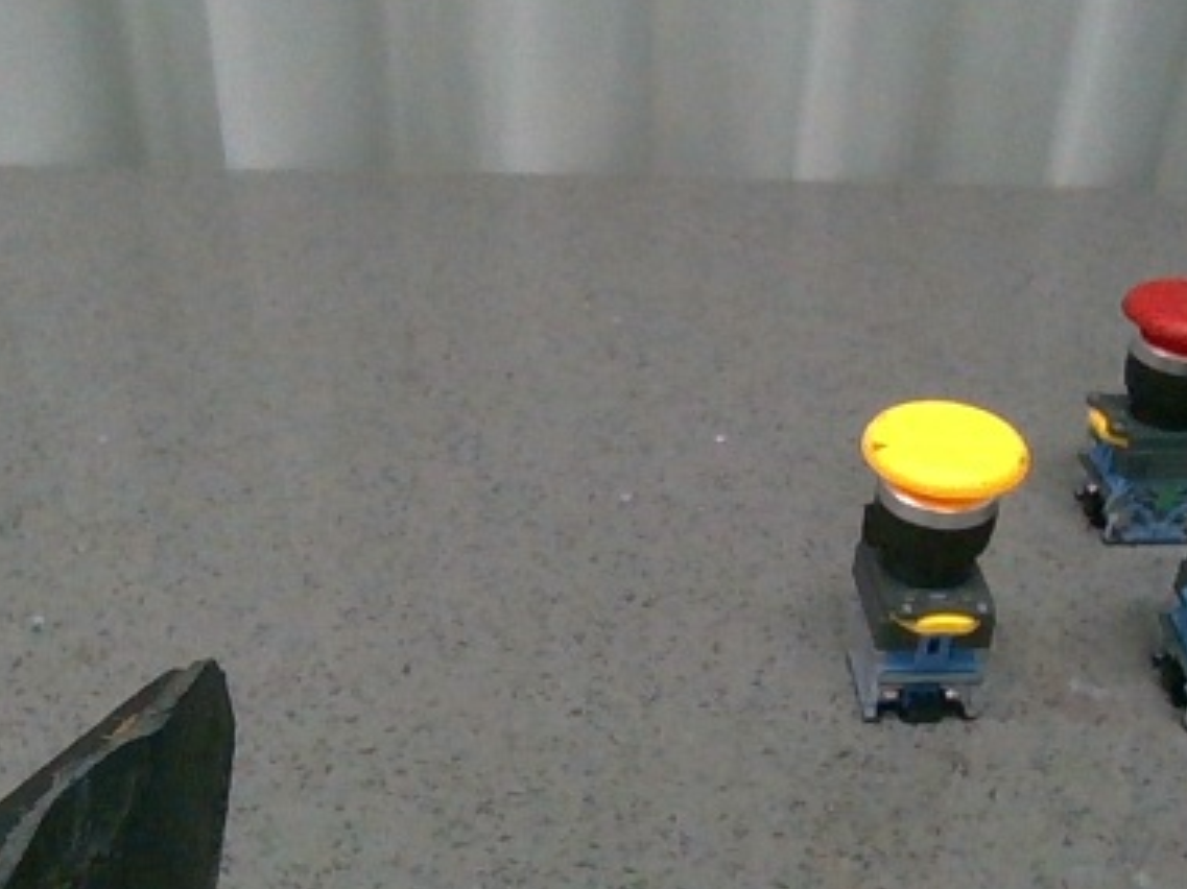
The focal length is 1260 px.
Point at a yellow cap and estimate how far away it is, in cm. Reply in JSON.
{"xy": [938, 449], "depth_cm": 29.0}
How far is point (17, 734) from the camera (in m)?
0.308
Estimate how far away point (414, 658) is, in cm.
33.6
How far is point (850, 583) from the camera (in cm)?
36.8
